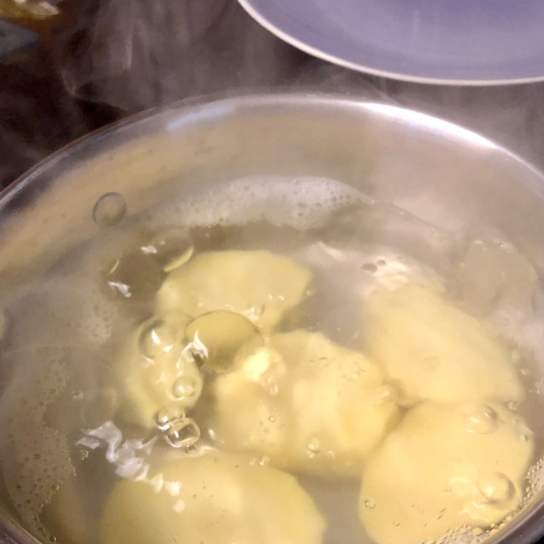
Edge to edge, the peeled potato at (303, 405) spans 0.047m.
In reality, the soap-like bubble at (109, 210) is 0.015m wide.
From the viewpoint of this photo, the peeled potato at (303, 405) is 0.333m away.
